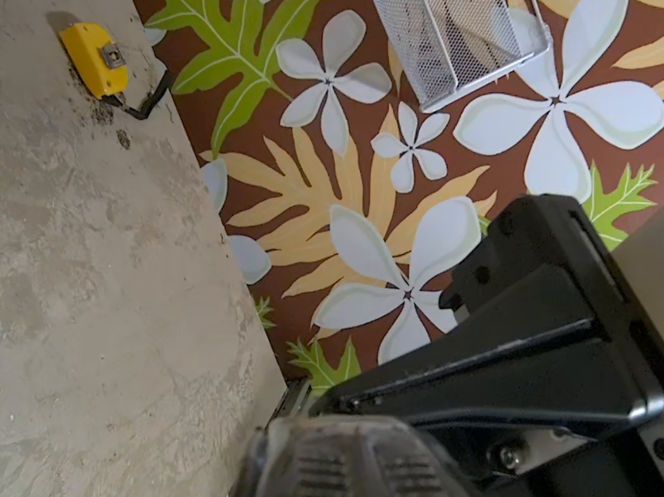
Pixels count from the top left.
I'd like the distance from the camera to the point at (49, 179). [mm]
Approximately 419 mm

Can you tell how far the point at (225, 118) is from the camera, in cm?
Approximately 73 cm

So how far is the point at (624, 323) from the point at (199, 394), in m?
Approximately 0.44 m

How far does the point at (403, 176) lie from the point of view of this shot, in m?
Approximately 0.69 m

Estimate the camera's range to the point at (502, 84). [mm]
Approximately 643 mm

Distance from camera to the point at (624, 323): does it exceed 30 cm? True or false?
False

